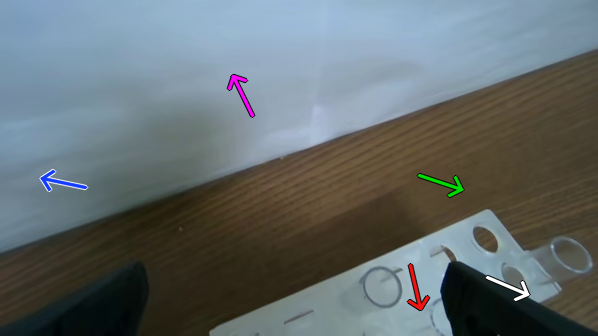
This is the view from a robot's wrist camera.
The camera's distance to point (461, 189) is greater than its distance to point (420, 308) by 14 centimeters.
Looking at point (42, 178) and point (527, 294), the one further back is point (42, 178).
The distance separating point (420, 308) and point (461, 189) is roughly 18 centimeters.
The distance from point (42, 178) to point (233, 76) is 16 centimeters.
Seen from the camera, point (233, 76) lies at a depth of 22 centimeters.
